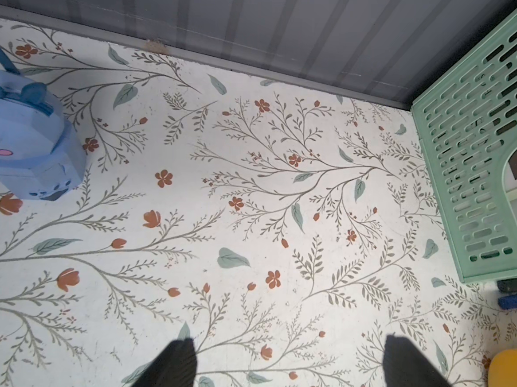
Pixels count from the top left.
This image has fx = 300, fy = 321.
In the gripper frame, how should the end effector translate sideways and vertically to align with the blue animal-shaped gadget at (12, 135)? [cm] Left 16.2 centimeters; up 3.3 centimeters
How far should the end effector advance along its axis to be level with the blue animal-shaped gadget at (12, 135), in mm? 108 millimeters
